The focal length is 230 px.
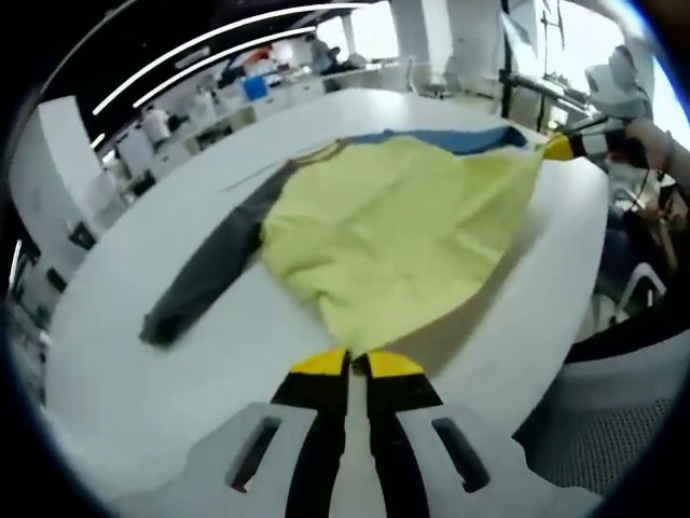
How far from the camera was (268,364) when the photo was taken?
17.9 centimetres

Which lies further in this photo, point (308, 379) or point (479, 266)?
point (479, 266)

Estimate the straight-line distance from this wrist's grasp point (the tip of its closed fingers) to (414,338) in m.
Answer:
0.076

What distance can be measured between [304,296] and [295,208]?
14.6cm

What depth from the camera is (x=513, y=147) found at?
0.358 meters

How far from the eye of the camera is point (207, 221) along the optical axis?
14.03 inches

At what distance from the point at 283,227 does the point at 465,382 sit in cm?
25.7

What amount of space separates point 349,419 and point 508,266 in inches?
8.07

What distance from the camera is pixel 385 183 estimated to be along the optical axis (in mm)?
303

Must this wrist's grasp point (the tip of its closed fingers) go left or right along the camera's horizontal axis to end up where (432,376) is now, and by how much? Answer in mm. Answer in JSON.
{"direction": "right", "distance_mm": 64}

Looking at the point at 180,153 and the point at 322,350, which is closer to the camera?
the point at 322,350

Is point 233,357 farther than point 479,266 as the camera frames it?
Yes

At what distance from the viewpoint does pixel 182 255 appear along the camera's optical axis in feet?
1.010

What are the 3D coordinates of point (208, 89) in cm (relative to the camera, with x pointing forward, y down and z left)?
(360.7, -396.6, 349.2)

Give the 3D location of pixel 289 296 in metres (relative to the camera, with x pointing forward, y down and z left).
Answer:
(0.224, 0.043, 0.065)

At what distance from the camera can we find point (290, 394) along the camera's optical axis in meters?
0.071

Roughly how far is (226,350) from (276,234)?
0.485 feet

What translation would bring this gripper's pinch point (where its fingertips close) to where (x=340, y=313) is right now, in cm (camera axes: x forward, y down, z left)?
(3.0, -0.9, 0.6)

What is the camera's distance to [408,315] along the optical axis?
0.449ft

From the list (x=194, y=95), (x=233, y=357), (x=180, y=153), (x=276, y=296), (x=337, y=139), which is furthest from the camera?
(x=194, y=95)

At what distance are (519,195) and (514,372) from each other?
0.562 ft

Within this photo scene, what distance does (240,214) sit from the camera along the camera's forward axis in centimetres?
33.8

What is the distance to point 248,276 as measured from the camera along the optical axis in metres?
0.252

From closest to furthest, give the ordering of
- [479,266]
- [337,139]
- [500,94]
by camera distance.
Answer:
[479,266]
[337,139]
[500,94]

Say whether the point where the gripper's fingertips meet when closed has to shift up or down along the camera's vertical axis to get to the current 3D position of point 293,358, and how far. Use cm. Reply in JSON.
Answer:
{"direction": "down", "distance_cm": 4.1}

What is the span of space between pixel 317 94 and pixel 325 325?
8.292ft

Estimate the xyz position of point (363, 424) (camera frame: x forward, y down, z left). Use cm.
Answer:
(13.6, 12.7, -0.8)
